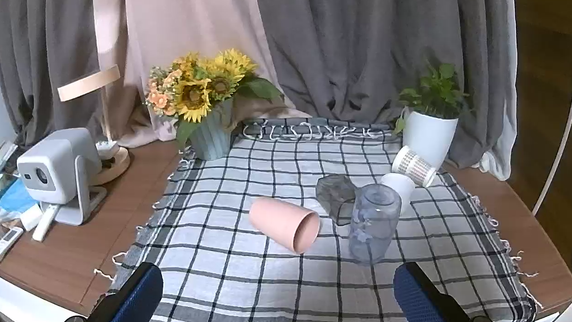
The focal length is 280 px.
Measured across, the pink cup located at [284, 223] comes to 6.7 cm.
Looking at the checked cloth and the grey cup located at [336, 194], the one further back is the grey cup.
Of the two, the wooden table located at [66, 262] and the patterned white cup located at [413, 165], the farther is the patterned white cup.
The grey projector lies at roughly 43.7 cm from the camera.
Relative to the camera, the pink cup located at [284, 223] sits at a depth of 43.2 cm.
